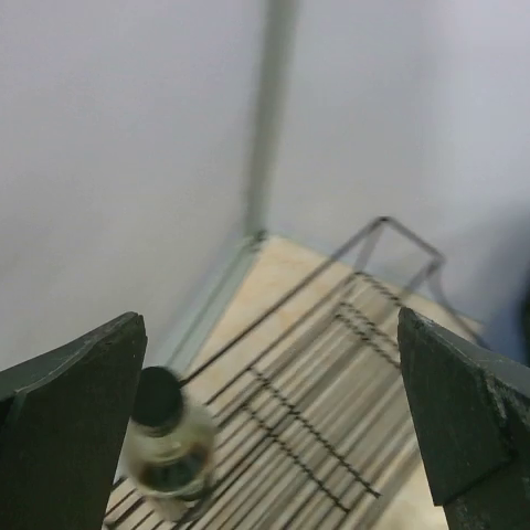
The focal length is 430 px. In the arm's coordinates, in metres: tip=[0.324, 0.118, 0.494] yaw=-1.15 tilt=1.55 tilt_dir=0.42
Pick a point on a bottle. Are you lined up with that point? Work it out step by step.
Bottle: pixel (168, 442)
Where the gripper would land if it went straight down: (222, 527)
Offset right in the image ~ -0.042 m
Offset up in the image ~ -0.004 m
Image right, in the arm's axes = (cos(yaw), sin(yaw)) = (cos(-1.15), sin(-1.15)) = (0.408, -0.913)
Image up, in the arm's axes = (-sin(yaw), cos(yaw)) = (0.913, 0.408)
Move = offset right * image right + offset up * image up = -0.042 * (0.408, -0.913) + (-0.004) * (0.913, 0.408) = (-0.021, 0.037) m
Goal = tip + move = (0.324, 0.118) + (-0.021, 0.037) = (0.303, 0.155) m
Length of the move = sqrt((-0.021)**2 + 0.037**2) = 0.043 m
Lined up (within 0.02 m)? 0.043 >= 0.02, so no
